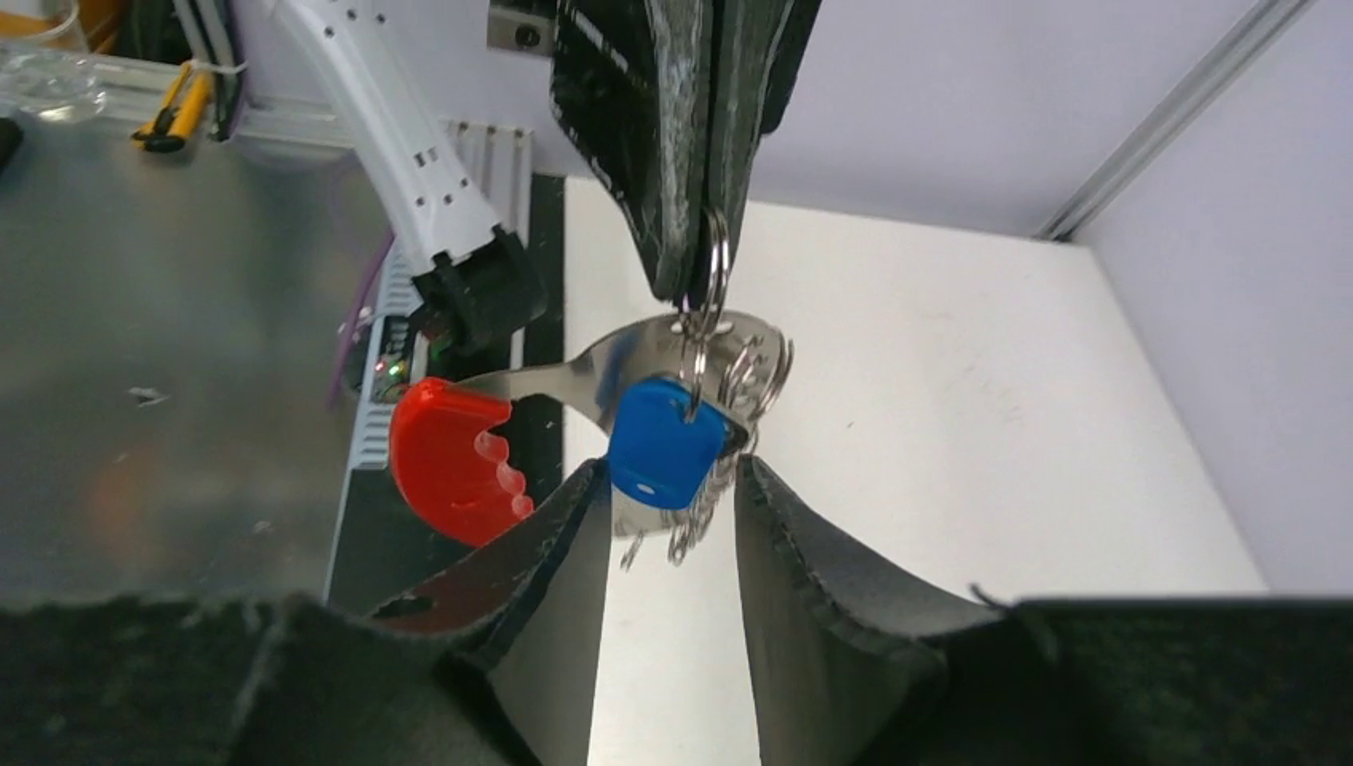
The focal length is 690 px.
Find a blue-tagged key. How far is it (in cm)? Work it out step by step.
Pixel: (664, 450)
Opposite edges: (616, 419), (707, 471)
Size in pixels = sqrt((707 - 616)^2 + (471 - 419)^2) = 105 px
True size: about 2.1 cm
Depth = focal length * true size / size in pixels = 690 * 2.1 / 105 = 13.8 cm
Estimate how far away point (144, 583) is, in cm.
44.9
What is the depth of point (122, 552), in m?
0.455
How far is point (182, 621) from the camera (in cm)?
3.3
